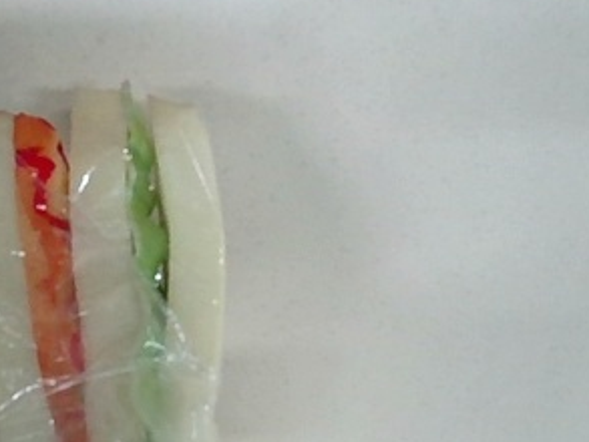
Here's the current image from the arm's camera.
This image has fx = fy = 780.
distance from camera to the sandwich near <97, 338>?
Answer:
13.5 cm
